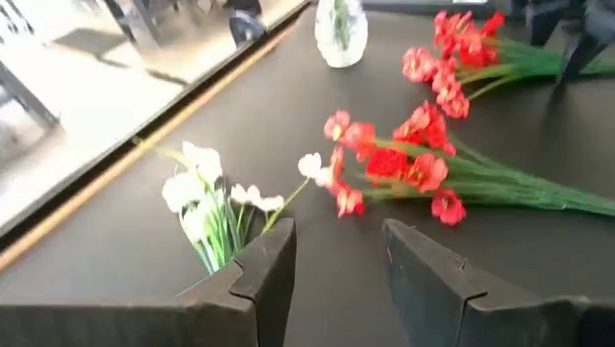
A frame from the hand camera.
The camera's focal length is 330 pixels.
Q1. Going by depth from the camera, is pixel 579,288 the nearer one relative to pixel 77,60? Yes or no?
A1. yes

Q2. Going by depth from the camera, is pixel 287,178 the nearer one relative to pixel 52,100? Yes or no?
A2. yes

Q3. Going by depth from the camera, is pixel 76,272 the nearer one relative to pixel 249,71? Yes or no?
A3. yes

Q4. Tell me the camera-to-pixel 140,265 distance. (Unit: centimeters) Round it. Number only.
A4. 31

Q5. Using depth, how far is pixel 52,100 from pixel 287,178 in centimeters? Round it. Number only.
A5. 388

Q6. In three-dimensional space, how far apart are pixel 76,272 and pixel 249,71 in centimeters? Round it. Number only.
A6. 37

